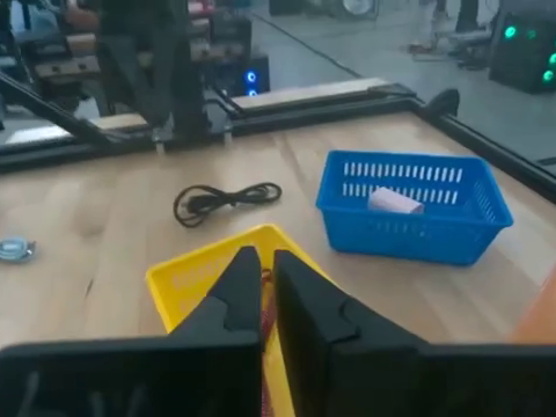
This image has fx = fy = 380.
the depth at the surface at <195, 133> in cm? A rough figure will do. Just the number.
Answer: 57
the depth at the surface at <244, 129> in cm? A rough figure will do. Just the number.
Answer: 60
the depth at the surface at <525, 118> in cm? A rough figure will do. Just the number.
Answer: 267
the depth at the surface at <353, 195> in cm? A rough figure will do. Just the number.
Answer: 43
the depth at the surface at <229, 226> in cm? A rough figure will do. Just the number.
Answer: 41
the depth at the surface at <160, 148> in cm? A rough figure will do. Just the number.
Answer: 56
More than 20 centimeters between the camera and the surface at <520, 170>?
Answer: Yes
